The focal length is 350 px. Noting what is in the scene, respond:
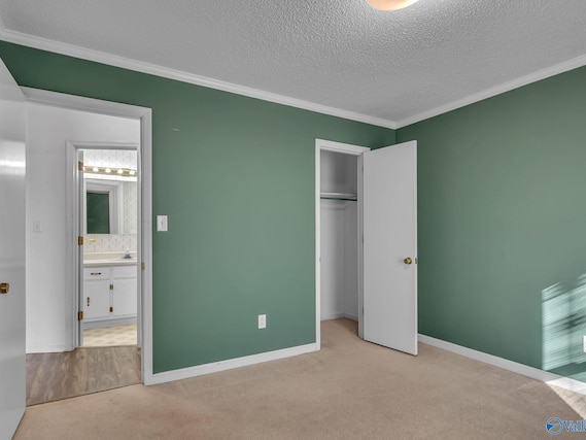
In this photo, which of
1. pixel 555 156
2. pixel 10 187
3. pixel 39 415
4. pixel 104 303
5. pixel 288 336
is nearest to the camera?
pixel 10 187

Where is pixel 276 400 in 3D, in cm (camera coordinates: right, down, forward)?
(-12, 129, 248)

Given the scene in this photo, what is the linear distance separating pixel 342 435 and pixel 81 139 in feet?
11.5

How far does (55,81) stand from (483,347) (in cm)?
414

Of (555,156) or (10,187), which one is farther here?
(555,156)

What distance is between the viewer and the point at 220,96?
3039 millimetres

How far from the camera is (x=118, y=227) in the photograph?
192 inches

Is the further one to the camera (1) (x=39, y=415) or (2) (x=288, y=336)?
(2) (x=288, y=336)

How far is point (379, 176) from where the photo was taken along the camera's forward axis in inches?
148

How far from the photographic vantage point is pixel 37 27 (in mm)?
2136

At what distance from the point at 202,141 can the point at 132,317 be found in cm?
279

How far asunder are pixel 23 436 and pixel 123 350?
1.48m

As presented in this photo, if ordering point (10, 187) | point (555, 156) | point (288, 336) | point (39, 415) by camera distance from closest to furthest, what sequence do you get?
point (10, 187) < point (39, 415) < point (555, 156) < point (288, 336)

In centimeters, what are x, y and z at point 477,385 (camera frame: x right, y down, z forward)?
(143, 129, 276)

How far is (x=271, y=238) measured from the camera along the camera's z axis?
3305 millimetres

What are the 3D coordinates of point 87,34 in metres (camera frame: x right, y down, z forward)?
(-1.36, -1.22, 2.23)

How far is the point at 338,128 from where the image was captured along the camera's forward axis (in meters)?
3.81

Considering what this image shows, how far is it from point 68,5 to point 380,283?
3430 mm

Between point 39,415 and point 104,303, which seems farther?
point 104,303

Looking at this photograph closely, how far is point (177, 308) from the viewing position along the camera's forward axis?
279 cm

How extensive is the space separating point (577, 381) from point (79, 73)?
14.1 feet

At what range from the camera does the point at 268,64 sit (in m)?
2.69

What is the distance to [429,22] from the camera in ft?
7.07
